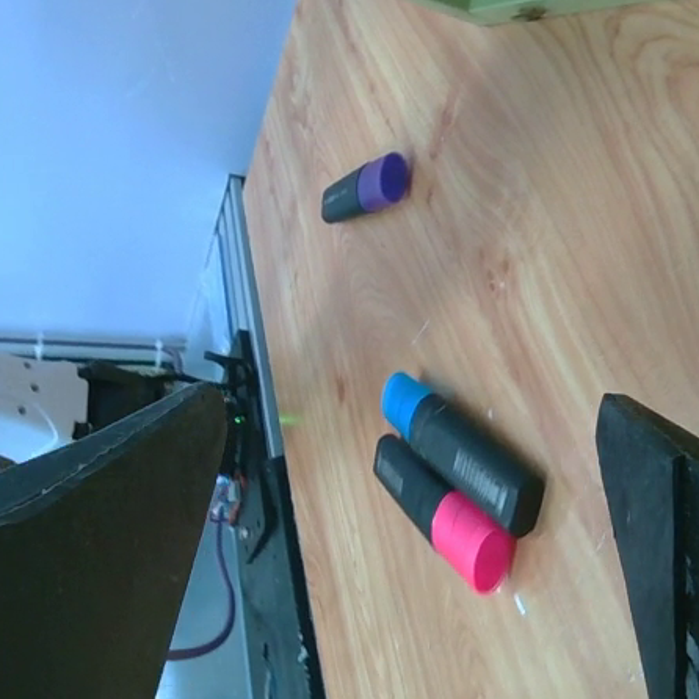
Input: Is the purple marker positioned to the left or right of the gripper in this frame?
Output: Left.
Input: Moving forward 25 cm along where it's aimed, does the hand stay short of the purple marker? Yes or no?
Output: No.
